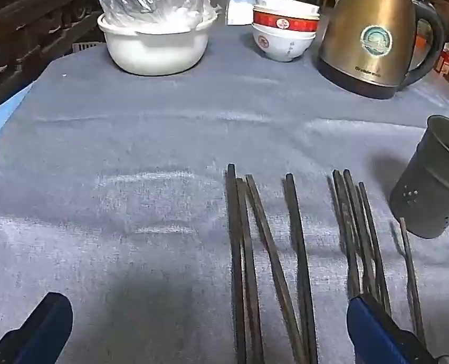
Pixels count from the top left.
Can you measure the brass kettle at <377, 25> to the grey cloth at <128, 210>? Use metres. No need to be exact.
0.45 meters

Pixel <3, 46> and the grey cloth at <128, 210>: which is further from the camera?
Pixel <3, 46>

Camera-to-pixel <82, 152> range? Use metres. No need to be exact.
0.35 meters

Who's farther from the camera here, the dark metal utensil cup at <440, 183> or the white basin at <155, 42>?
The white basin

